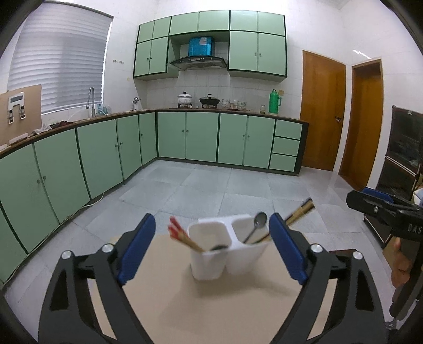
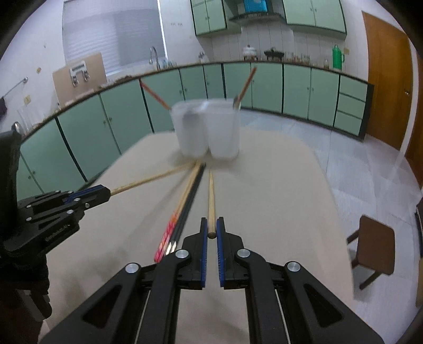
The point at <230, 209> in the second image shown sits 26.3 cm from the camera.
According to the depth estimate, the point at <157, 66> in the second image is 169.4 cm from the camera.
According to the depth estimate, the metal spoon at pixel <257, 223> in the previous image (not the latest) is 31.0 cm from the camera.
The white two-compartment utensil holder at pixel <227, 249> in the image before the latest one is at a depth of 24.5 cm.
